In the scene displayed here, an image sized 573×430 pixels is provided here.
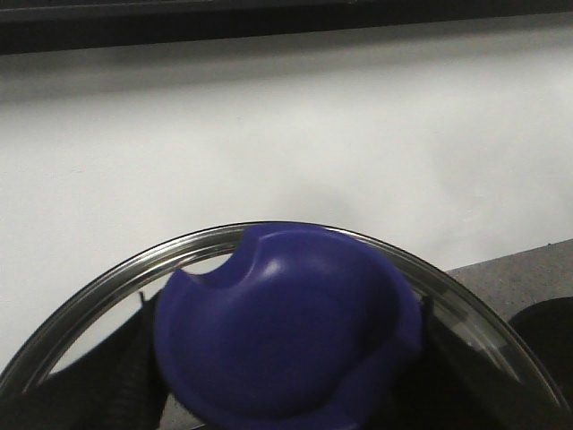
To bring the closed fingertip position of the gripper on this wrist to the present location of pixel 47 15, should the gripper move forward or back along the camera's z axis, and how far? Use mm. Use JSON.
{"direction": "forward", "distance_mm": 113}

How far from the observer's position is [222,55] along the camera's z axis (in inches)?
12.93

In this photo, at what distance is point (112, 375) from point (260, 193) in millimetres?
319

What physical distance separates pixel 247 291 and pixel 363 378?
0.113 feet

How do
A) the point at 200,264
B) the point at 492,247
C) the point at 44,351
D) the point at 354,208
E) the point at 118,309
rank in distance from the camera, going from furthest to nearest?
the point at 492,247 → the point at 354,208 → the point at 200,264 → the point at 44,351 → the point at 118,309

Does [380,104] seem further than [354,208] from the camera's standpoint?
No

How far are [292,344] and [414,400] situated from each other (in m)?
0.033

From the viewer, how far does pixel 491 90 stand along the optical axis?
429 millimetres

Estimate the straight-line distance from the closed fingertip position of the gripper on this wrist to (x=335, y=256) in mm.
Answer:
22

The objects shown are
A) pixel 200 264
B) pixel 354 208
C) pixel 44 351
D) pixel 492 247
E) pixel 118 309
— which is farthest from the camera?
pixel 492 247

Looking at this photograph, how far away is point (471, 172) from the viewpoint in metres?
0.476

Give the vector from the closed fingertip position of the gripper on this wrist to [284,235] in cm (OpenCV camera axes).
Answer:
(0.0, -2.3, 0.4)

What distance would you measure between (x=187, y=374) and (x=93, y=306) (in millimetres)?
86

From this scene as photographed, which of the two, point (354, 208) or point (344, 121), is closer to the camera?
point (344, 121)

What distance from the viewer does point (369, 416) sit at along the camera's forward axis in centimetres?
8.8

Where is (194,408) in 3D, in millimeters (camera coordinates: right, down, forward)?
(-18, 40, 85)

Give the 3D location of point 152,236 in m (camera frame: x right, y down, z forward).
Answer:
(-0.118, 0.034, 0.389)

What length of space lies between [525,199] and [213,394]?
0.530m

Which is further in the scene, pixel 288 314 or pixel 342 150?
pixel 342 150

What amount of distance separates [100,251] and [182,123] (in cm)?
13.5

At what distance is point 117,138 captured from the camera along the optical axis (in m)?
0.334

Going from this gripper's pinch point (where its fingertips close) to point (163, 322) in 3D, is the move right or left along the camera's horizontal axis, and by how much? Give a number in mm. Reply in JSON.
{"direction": "left", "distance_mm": 26}

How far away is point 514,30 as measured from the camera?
0.404 m

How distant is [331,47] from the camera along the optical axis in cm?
35.4

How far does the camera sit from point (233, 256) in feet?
0.393

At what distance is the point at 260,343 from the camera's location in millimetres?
106

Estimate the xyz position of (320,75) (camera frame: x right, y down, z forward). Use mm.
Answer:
(28, -100, 363)
